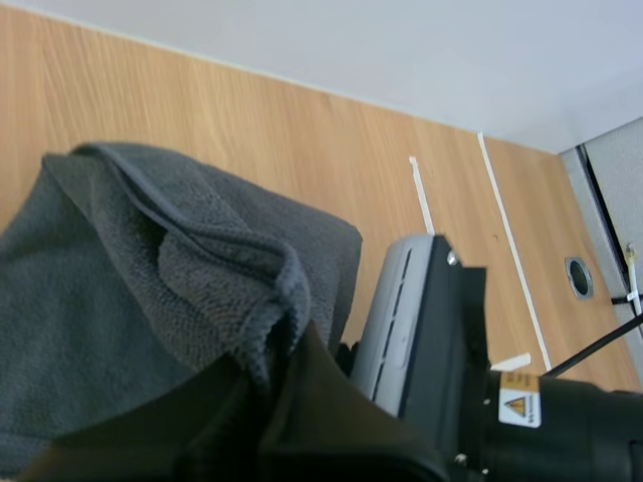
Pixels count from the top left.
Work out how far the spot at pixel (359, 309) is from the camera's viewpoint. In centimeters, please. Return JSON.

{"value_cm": 33.6}

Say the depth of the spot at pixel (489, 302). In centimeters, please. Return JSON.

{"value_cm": 45.1}

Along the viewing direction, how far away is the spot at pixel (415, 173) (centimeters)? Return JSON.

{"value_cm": 43.7}

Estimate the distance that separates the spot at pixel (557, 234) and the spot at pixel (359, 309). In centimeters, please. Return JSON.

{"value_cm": 43.7}

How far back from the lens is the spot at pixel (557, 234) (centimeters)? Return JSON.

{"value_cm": 61.0}

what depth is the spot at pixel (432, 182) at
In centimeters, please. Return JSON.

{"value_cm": 45.2}

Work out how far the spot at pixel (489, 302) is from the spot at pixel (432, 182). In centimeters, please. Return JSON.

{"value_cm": 15.5}

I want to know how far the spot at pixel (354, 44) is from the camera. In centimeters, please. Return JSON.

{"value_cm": 32.9}

